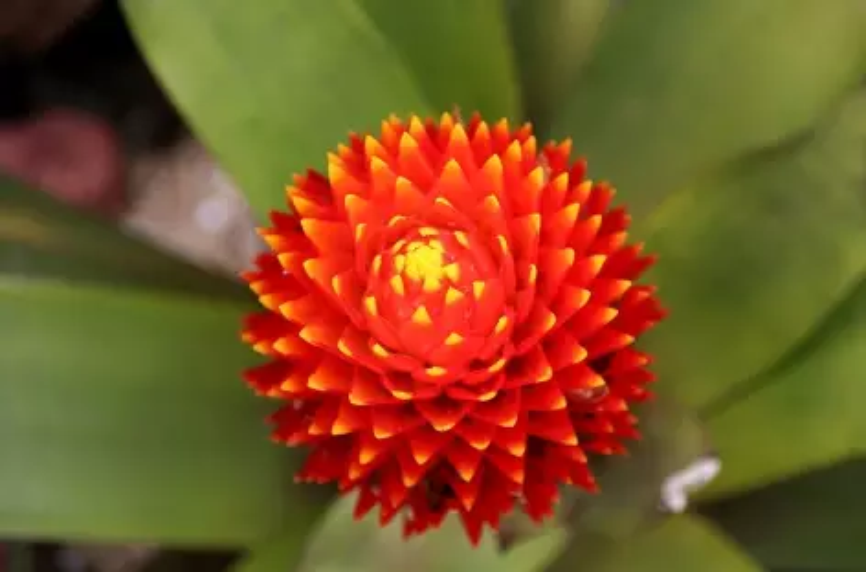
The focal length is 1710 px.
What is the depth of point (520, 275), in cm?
27.5
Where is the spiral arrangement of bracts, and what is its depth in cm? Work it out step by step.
Pixel: (450, 323)
Edge pixels: (391, 118), (509, 510)
Size in the image = √((509 - 391)² + (510 - 118)²) = 409 px
Actual size ≈ 6.7 cm
Depth = focal length · actual size / size in the image = 1710 · 6.7 / 409 = 28.0 cm
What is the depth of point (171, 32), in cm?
35.6
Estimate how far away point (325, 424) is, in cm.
28.3
